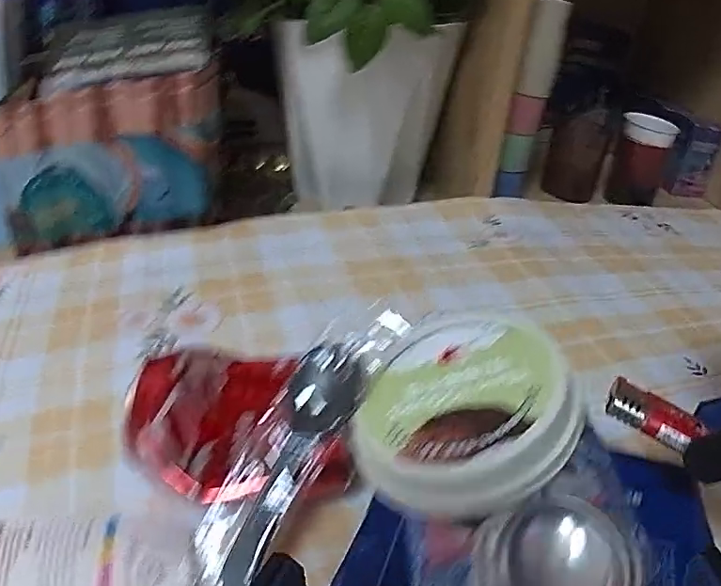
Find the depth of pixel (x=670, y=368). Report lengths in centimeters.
Pixel (x=670, y=368) sits about 34.3 cm away.
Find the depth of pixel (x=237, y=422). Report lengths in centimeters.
Pixel (x=237, y=422) sits about 24.3 cm away.
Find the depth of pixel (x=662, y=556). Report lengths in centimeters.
Pixel (x=662, y=556) sits about 17.3 cm away.
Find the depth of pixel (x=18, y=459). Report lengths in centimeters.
Pixel (x=18, y=459) sits about 25.9 cm away.
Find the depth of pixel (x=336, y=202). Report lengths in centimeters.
Pixel (x=336, y=202) sits about 55.8 cm away.
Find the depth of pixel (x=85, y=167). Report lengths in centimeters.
Pixel (x=85, y=167) sits about 44.1 cm away.
